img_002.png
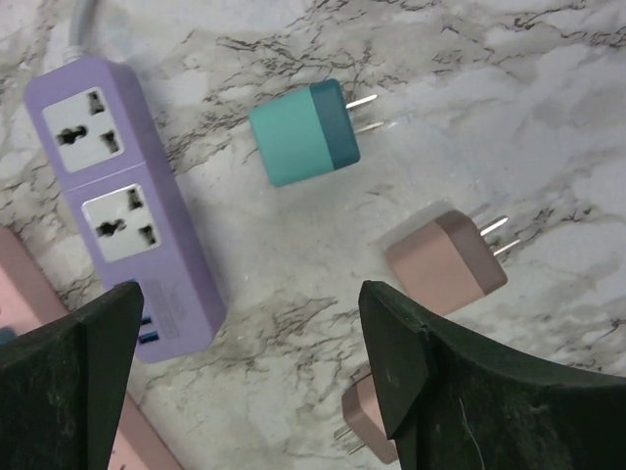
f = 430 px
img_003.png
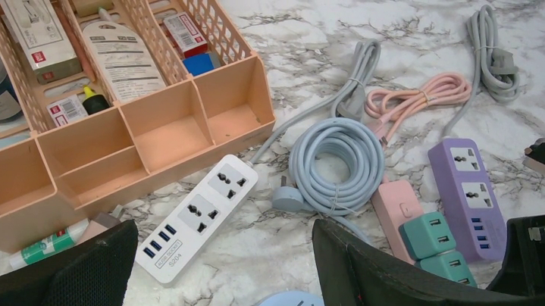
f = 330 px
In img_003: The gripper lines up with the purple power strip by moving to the right.
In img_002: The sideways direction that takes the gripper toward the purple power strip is left.
